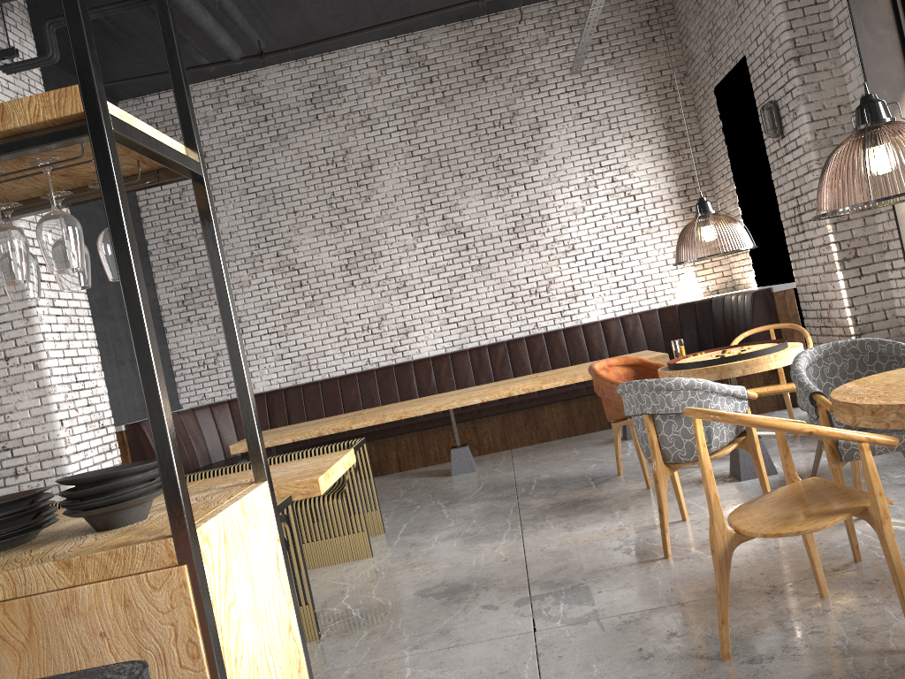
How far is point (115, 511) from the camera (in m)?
1.983
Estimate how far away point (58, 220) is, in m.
1.826
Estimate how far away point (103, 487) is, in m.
1.982
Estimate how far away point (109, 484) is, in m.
1.981
